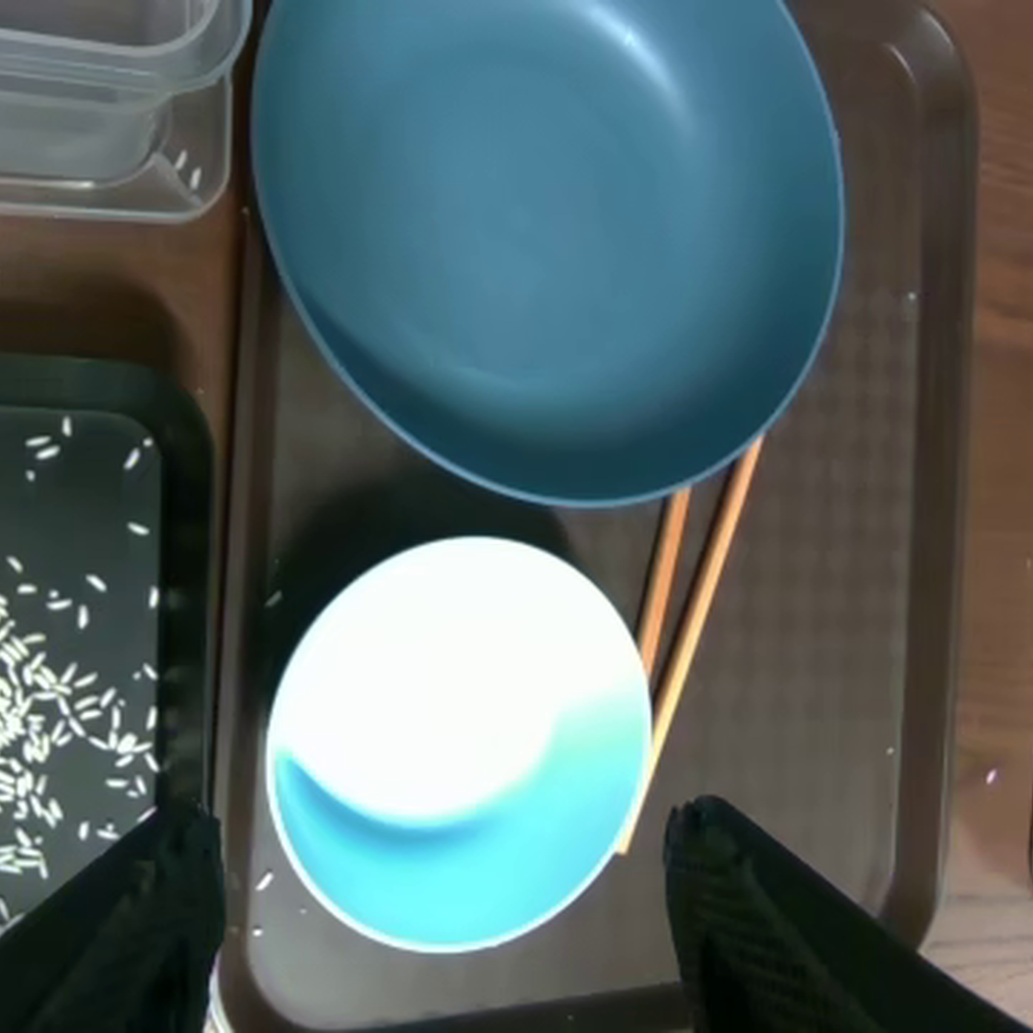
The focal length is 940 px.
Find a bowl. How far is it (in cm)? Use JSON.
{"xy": [460, 713], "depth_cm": 31.7}
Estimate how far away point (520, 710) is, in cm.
32.2
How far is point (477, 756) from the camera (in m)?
0.319
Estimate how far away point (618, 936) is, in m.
0.345
